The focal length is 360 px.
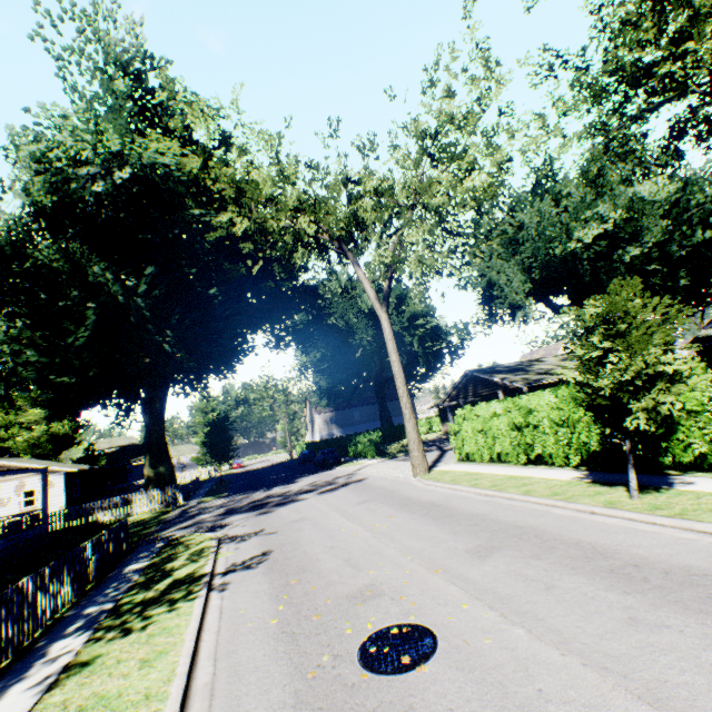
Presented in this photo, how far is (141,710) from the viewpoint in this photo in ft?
15.0

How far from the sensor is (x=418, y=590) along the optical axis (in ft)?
21.1

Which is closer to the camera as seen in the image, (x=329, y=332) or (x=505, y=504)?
(x=505, y=504)

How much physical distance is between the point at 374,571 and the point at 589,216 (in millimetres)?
33545

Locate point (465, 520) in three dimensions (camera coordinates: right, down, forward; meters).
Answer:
(3.03, 4.54, 9.85)

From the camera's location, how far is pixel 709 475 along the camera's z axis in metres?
9.08

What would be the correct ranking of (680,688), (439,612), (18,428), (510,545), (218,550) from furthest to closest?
1. (18,428)
2. (218,550)
3. (510,545)
4. (439,612)
5. (680,688)

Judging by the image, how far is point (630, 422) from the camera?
26.6 ft

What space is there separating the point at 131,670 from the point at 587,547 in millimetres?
8083

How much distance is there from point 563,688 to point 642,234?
110 feet

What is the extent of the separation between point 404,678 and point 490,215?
42688 millimetres

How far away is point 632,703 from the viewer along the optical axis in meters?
3.39

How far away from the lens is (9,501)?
103 feet

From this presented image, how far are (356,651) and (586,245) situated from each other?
3156 centimetres

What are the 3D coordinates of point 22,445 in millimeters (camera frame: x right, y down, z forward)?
(-33811, 9088, 36125)

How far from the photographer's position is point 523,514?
9.37m

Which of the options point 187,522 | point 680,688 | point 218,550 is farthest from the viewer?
point 187,522

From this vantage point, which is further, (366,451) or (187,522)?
(366,451)

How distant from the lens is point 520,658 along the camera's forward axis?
4.27 m

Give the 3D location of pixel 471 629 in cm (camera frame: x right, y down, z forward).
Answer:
(162, 385, 502)

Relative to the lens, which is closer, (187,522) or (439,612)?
(439,612)

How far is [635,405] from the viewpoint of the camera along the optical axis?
7719 mm

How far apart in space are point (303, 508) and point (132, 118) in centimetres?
2556
